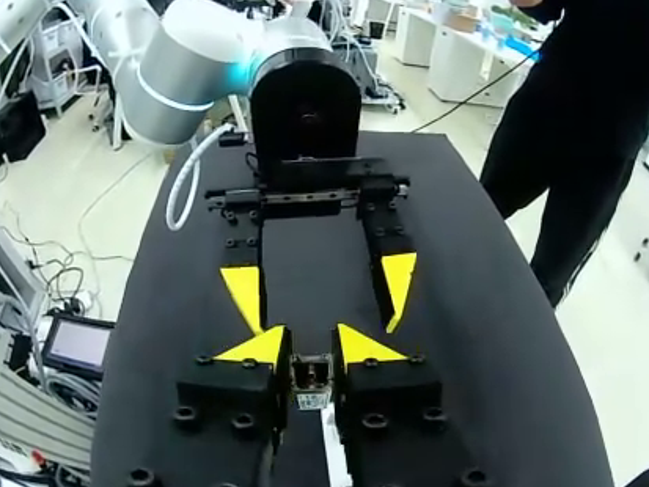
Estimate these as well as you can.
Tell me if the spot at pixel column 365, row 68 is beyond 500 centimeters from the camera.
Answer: no
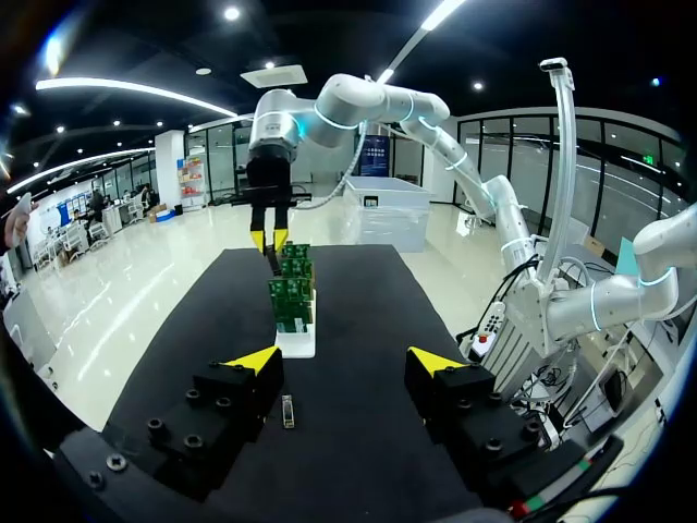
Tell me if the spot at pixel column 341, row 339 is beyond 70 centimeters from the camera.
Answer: no
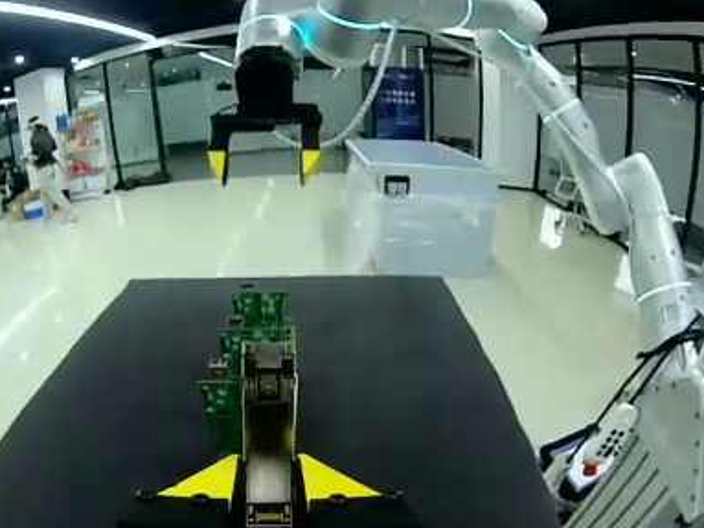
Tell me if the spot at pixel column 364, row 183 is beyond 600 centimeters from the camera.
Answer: no
